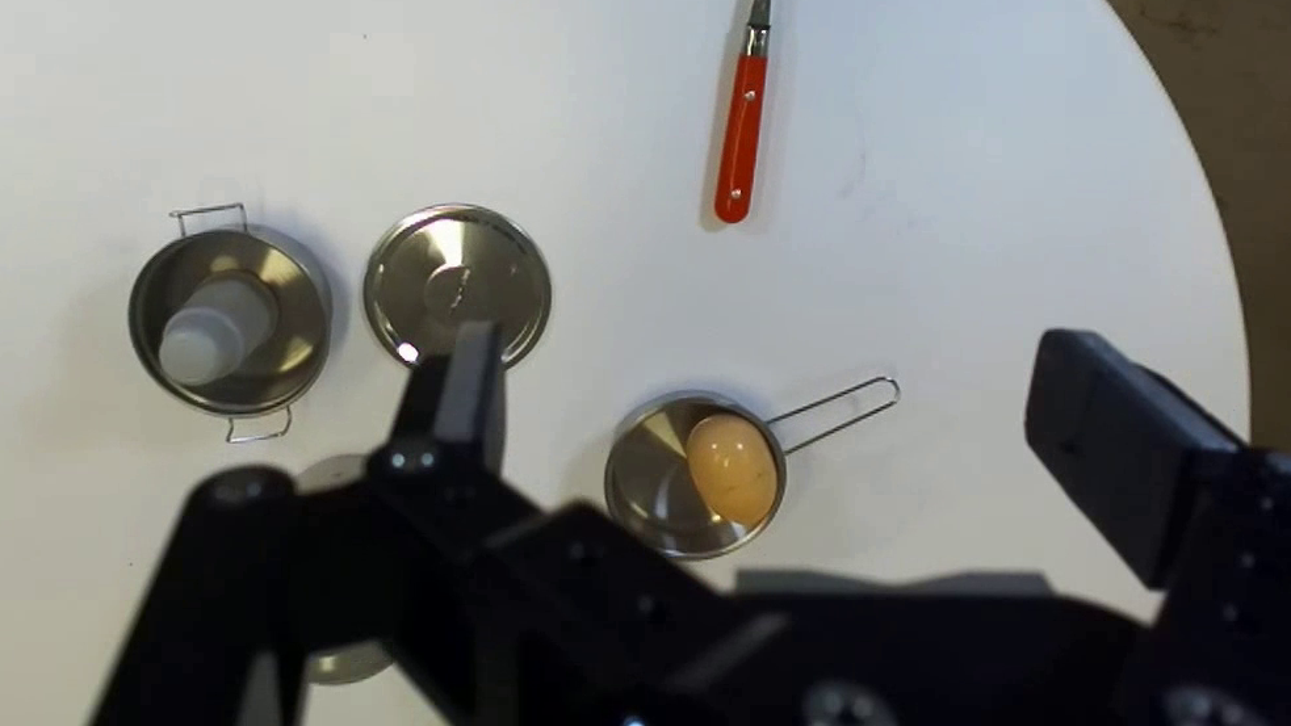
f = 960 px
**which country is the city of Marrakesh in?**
Morocco

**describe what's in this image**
A black gripper hovers over a white table holding small metal cookware, one piece with an egg in it and another with a whitish cylindrical item, plus a utensil with a red handle.

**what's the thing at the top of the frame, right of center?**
It's a utensil with a red handle and a metal end that runs out of frame.

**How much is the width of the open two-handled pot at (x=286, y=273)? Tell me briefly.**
The open two-handled pot at (x=286, y=273) measures 10.0 centimeters across.

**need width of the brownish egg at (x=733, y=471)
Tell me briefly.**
The estimated width of the brownish egg at (x=733, y=471) is 4.5 centimeters.

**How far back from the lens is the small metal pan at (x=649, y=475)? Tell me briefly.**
Measured from the camera, the small metal pan at (x=649, y=475) is 52.6 centimeters away.

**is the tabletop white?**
Yes, the tabletop is white.

